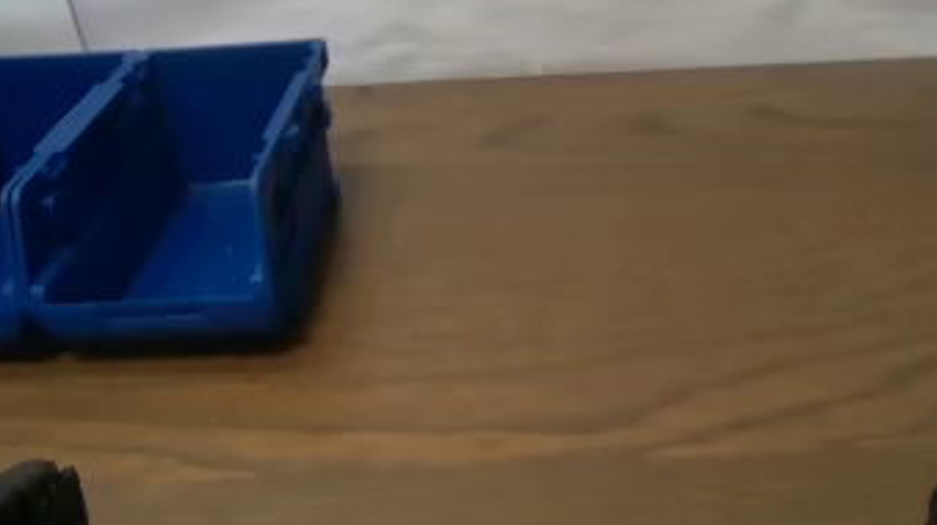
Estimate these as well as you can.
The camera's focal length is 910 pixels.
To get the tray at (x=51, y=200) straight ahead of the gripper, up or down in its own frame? down
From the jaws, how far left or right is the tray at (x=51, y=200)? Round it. left: 19 cm
